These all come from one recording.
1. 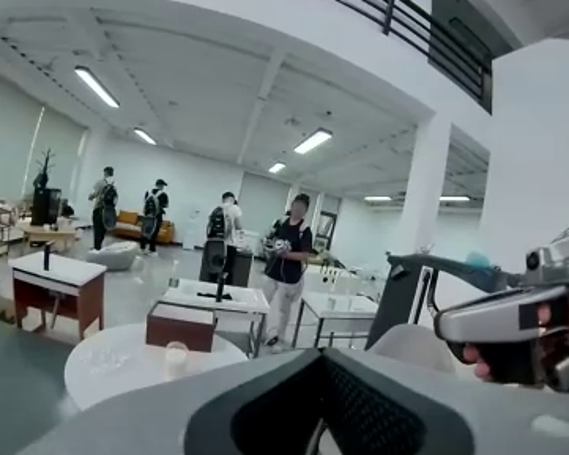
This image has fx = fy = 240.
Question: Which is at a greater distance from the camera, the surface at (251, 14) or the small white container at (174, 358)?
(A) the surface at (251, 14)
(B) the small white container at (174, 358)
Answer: A

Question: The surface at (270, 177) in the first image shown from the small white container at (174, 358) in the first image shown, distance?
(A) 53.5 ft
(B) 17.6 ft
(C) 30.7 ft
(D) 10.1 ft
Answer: B

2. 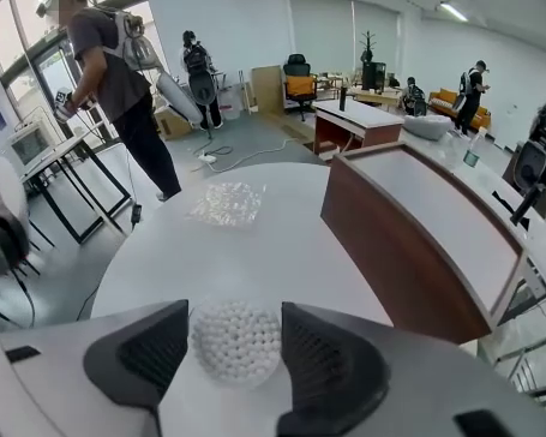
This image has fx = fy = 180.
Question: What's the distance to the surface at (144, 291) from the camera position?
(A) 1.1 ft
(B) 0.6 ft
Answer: B

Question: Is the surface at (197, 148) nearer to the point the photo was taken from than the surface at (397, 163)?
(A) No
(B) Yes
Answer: A

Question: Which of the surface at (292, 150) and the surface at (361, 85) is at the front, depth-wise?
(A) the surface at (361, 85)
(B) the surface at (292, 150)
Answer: B

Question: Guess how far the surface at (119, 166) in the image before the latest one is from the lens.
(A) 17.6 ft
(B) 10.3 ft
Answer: A

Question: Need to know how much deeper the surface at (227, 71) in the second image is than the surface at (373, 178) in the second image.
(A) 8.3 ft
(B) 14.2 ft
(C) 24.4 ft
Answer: A

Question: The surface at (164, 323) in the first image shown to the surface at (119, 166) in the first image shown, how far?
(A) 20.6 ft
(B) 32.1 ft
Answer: A

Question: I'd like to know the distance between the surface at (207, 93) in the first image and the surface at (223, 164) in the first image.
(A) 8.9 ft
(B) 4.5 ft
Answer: A

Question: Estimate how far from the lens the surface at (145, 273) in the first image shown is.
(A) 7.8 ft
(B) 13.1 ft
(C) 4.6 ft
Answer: B

